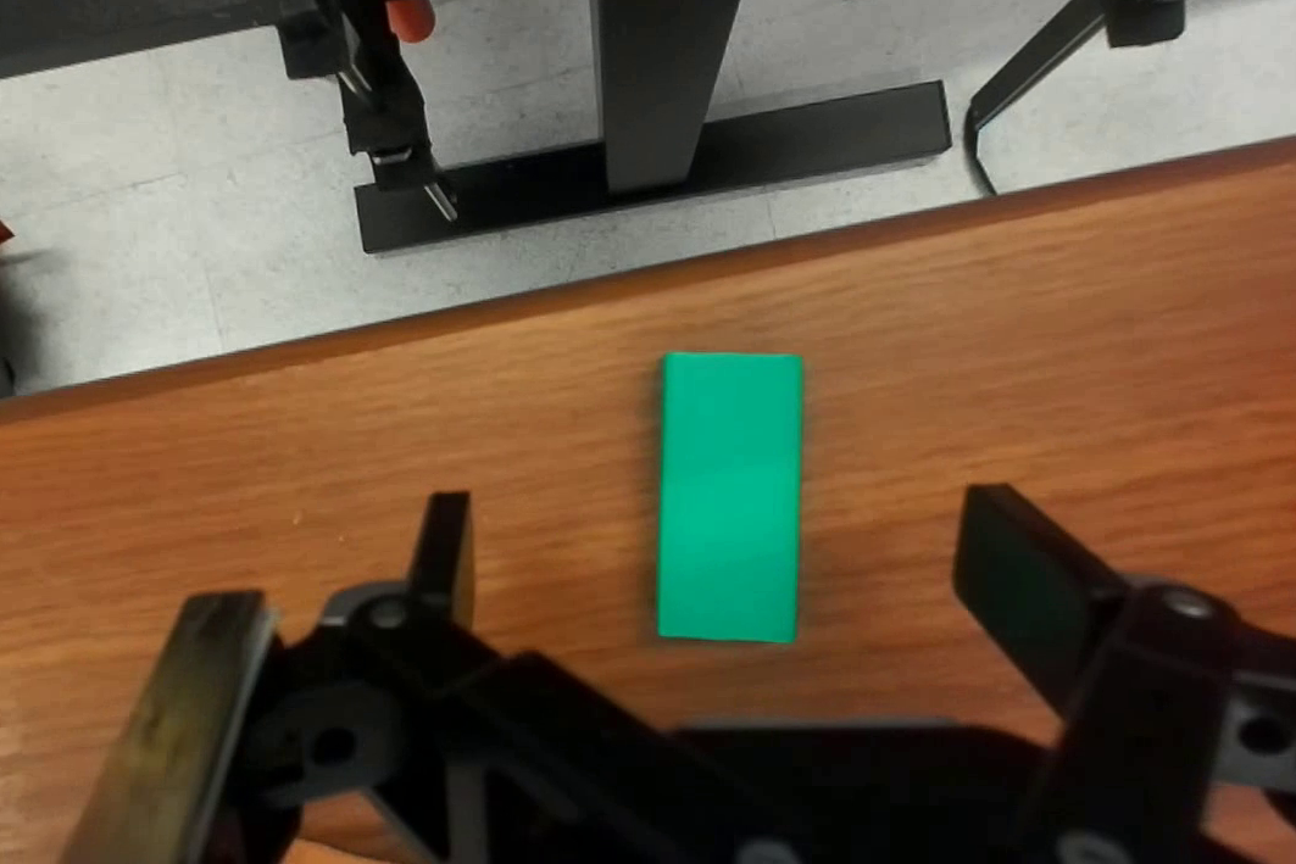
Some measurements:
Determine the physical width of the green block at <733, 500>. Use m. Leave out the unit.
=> 0.031
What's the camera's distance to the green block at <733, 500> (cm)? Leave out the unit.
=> 20.2
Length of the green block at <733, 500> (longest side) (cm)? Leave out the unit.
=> 6.5
